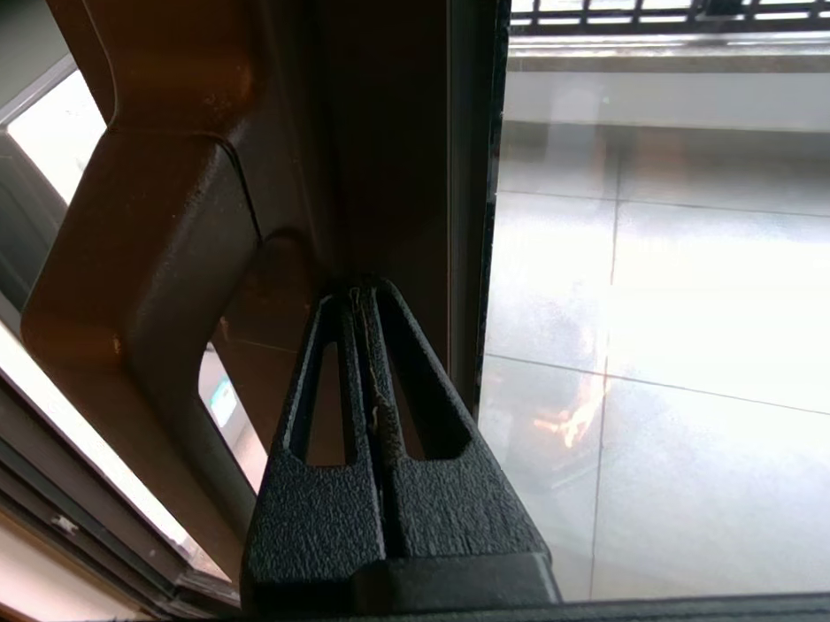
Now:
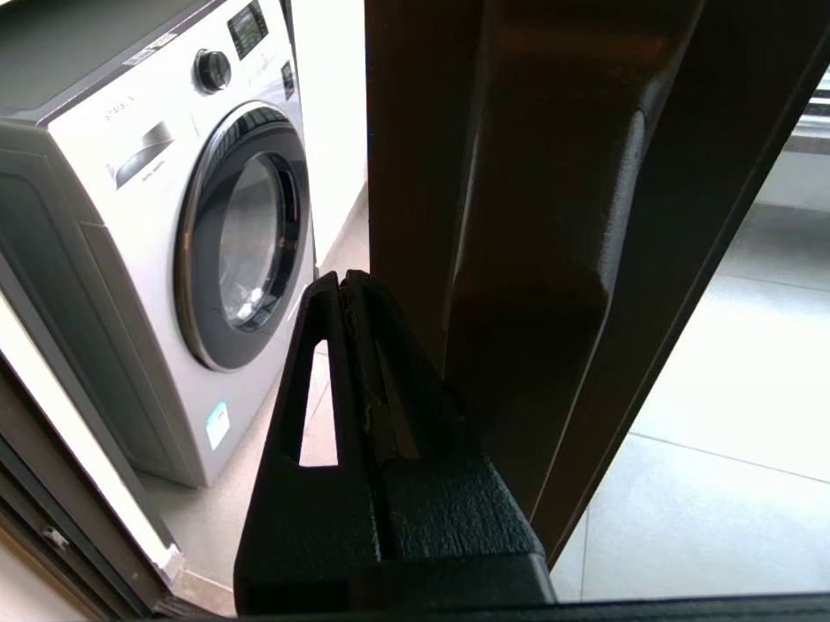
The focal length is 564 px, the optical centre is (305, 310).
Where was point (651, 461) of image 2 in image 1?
[662, 407]
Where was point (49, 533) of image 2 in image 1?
[57, 521]
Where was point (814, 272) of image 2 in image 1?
[820, 203]
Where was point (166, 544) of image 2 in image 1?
[180, 522]
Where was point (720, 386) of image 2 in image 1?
[725, 327]
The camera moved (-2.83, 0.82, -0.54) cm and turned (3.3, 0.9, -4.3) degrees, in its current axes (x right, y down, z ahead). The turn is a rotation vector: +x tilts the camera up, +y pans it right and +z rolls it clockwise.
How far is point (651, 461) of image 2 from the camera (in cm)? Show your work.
In image 1: (662, 407)
Lens distortion: small
Without the rotation = (662, 407) rotated by (-3.3, -0.9, 4.3) degrees = (645, 466)
Parallax in x = 645 - 651 = -6 px, too small to triangulate
Estimated depth ≈ 112.1 cm
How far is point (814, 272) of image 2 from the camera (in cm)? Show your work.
In image 1: (820, 203)
Lens distortion: too large to triangulate
Estimated depth ≈ 139.8 cm
